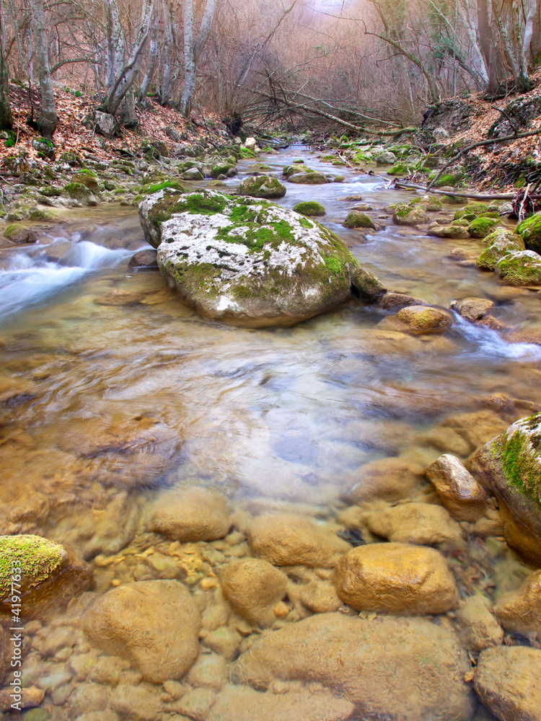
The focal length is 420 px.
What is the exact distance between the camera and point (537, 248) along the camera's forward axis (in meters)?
6.01

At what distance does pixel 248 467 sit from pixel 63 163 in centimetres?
1122

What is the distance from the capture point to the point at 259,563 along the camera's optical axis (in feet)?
6.65

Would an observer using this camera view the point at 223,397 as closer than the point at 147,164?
Yes

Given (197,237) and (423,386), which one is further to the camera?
(197,237)

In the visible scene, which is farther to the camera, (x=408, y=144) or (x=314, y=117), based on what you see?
(x=314, y=117)

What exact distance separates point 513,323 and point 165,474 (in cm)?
403

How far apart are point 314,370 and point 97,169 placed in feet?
36.0

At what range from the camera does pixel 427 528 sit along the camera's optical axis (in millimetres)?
2178

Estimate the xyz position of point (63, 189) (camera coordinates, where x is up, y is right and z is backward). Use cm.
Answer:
(377, -455, -923)

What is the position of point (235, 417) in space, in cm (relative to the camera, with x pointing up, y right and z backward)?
(-43, -27, -322)

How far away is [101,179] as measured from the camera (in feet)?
36.8

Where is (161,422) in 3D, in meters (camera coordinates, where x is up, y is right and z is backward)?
(-0.45, -0.79, -3.04)

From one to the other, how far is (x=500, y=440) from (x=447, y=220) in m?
7.28

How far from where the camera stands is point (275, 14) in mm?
25453

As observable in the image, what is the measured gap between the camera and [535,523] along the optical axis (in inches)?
80.8

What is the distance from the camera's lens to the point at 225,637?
1.78 meters

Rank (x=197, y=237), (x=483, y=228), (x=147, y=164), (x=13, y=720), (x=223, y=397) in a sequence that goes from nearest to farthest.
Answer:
(x=13, y=720) → (x=223, y=397) → (x=197, y=237) → (x=483, y=228) → (x=147, y=164)

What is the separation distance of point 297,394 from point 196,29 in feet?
72.9

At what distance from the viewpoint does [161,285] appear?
532 cm

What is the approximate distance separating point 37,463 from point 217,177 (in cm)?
1237

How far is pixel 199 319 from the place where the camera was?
4.53m

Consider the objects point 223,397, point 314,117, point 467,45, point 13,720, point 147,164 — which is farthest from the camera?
point 314,117
